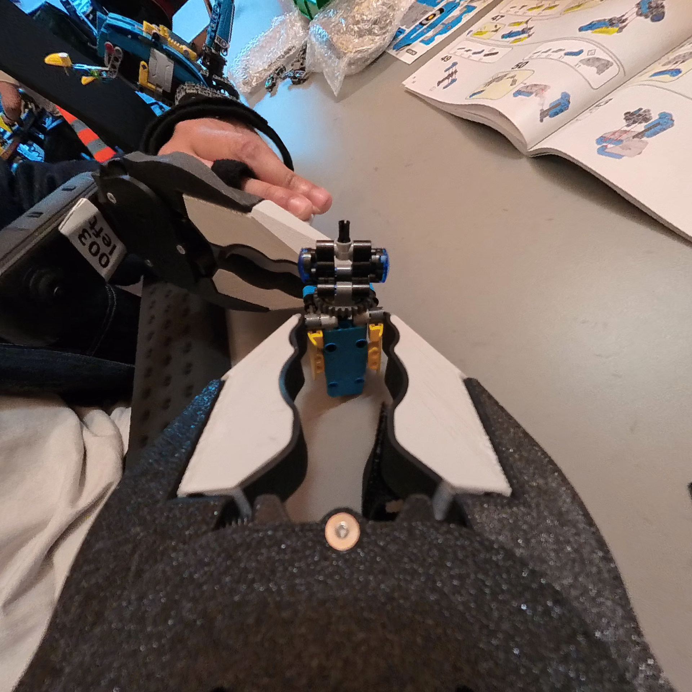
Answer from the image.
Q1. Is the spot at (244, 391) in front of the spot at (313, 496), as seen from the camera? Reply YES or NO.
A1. YES

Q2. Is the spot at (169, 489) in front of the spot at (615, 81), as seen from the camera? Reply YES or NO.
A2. YES

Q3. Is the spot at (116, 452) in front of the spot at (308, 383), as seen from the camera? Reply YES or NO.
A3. NO

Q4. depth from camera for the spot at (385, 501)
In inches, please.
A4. about 6.1 in

